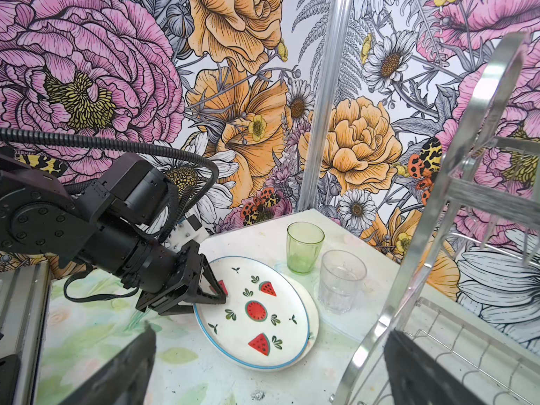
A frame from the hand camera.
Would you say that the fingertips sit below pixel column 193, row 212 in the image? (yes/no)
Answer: Yes
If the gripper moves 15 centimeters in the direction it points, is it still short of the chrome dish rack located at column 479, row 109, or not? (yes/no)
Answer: No
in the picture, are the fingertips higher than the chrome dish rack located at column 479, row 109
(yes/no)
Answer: No
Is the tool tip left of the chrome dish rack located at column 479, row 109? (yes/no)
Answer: Yes
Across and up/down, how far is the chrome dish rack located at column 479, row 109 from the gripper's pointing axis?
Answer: 15.0 centimeters right, 7.3 centimeters up
